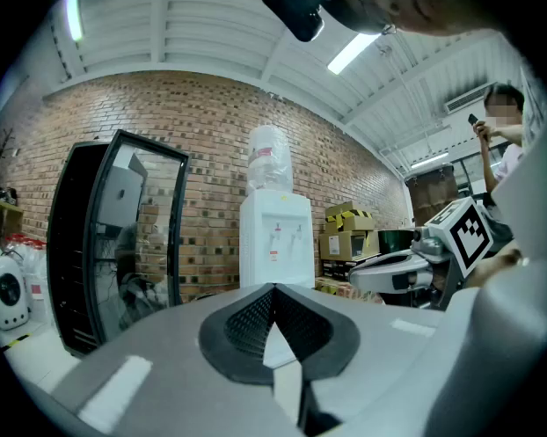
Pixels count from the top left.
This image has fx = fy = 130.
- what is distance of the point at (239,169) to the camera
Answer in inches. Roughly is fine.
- 38 inches
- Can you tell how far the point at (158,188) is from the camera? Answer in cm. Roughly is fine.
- 45 centimeters
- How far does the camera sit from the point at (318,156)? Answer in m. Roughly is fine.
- 1.44 meters
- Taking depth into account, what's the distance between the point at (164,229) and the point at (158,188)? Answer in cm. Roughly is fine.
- 18 centimeters
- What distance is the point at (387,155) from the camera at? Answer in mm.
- 2814 millimeters
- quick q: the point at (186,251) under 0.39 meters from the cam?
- no
